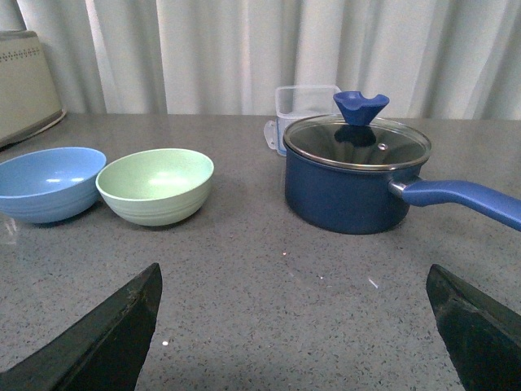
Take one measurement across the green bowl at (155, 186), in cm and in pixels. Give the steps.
True size ≈ 12.1 cm
Opposite edges: (97, 186), (210, 186)
Size in pixels = 210 - 97 = 113 px
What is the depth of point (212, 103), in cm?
77.7
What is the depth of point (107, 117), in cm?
74.7
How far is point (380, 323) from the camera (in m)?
0.261
